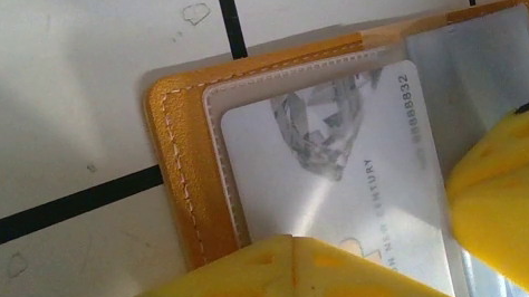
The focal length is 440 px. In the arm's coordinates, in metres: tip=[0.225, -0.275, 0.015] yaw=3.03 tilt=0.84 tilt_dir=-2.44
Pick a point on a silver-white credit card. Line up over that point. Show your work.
Silver-white credit card: at (339, 175)
Going straight down, the gripper lands at: (267, 253)
Offset right in the picture: about 0.013 m
Offset up in the picture: about 0.018 m
Picture right, in the arm's axes = (cos(yaw), sin(yaw)) = (cos(3.03), sin(3.03)) = (-0.994, 0.111)
Picture up, in the arm's axes = (-sin(yaw), cos(yaw)) = (-0.111, -0.994)
Move = offset right * picture right + offset up * picture up = 0.013 * (-0.994, 0.111) + 0.018 * (-0.111, -0.994) = (-0.015, -0.016) m
Goal = tip + move = (0.225, -0.275) + (-0.015, -0.016) = (0.210, -0.291) m
Distance to move = sqrt((-0.015)^2 + (-0.016)^2) = 0.022 m
Lined up before the move (within 0.02 m)? 0.022 >= 0.02, so no
